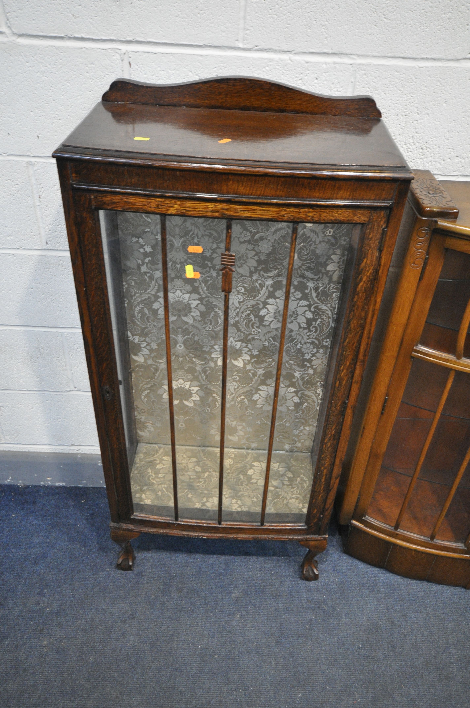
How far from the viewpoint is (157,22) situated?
0.94m

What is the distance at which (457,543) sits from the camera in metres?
1.20

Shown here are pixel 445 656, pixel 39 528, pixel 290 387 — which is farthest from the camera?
pixel 39 528

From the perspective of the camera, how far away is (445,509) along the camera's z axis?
1146 millimetres

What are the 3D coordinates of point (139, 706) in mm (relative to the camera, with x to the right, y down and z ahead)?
(-195, 724, 1056)

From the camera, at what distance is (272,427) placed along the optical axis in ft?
3.34

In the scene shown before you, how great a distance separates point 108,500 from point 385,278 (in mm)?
858

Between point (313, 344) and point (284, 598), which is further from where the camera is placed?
point (284, 598)

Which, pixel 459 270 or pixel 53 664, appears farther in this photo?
pixel 53 664

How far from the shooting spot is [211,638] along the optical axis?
117 centimetres

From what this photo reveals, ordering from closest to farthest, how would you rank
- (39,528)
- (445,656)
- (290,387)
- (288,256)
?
(288,256), (290,387), (445,656), (39,528)

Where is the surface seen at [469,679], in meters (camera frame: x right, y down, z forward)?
(0.51, 0.71, 1.13)

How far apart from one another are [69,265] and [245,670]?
3.21 feet

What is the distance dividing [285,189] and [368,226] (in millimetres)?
140

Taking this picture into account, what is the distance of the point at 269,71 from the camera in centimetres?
98

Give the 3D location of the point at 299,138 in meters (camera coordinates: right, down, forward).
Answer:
(0.10, -0.35, 0.83)

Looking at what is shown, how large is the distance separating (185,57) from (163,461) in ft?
2.63

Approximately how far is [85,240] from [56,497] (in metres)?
0.96

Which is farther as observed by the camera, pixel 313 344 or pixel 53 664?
pixel 53 664

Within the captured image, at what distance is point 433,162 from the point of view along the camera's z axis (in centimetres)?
107

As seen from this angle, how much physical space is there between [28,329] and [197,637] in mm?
830

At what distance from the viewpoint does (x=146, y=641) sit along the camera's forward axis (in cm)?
116

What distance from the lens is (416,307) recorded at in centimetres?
96
